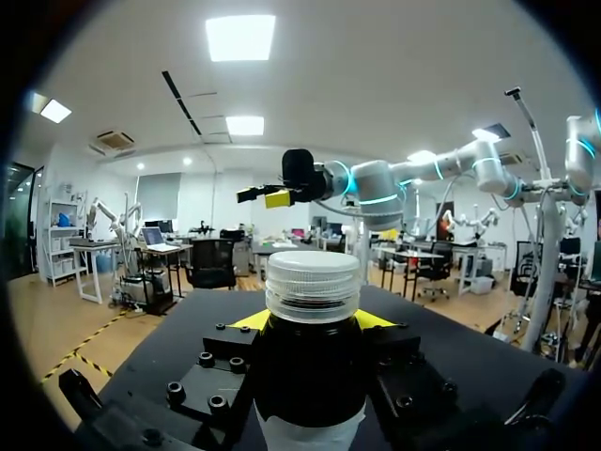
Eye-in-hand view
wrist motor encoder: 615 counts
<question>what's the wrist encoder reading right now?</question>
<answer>The wrist motor encoder reads 615 counts.</answer>
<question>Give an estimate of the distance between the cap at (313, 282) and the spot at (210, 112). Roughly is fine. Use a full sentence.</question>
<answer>A straight line from the cap at (313, 282) to the spot at (210, 112) would be 9 ft long.</answer>
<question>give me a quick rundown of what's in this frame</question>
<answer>A gripper is holding a container with a ribbed translucent lid above a dark table, with robot arms, desks and office chairs filling a bright lab behind it.</answer>
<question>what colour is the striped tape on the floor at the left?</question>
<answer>It's yellow and black.</answer>
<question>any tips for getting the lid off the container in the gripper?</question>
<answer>Hold the body steady and grip the ribbed side of the lid, then try twisting it gently without squeezing too hard.</answer>
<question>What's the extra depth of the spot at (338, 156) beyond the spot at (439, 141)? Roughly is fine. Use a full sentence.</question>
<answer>Subtracting the depth of the spot at (439, 141) from that of the spot at (338, 156) gives 4 ft.</answer>
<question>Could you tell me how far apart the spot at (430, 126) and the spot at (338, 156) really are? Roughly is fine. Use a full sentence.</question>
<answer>Going straight from the spot at (430, 126) to the spot at (338, 156) covers 6 ft.</answer>
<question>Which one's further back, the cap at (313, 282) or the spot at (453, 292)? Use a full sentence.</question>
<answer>Out of the cap at (313, 282) and the spot at (453, 292), the one further from the camera is the spot at (453, 292).</answer>
